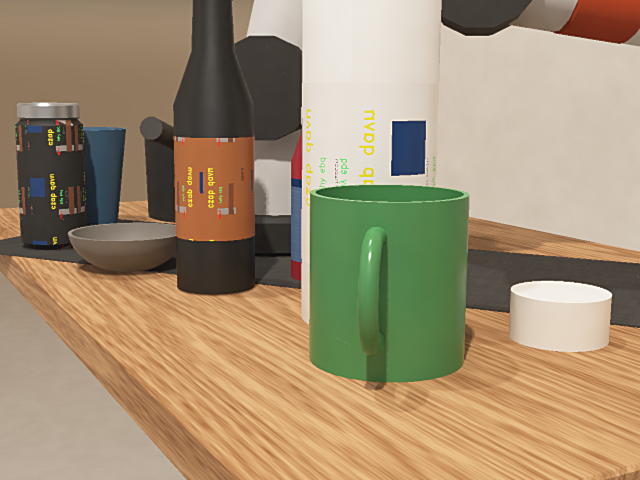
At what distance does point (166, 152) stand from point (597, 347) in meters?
0.61

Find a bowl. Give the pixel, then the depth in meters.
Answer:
(125, 250), 0.703 meters

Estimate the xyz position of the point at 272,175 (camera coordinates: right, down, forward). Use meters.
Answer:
(-0.044, -0.059, 0.811)

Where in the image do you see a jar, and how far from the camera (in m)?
(50, 173), 0.811 m

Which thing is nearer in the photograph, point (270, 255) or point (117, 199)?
point (270, 255)

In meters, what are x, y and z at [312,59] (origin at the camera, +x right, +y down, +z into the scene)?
(-0.005, -0.111, 0.544)

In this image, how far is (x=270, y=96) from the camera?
0.78m

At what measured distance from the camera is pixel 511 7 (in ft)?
2.13

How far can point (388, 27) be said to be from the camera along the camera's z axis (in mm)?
521

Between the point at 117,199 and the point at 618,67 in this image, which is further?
the point at 618,67

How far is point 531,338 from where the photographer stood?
52.6 cm

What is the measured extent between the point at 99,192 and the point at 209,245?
0.957 feet

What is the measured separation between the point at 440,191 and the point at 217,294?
0.22 meters

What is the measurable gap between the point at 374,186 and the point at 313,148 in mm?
50

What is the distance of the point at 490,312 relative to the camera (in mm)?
609

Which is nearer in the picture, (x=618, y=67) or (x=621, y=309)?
(x=621, y=309)

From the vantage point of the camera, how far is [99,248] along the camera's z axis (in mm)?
703

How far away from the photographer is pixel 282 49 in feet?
2.54

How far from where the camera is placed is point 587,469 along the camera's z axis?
1.169 ft
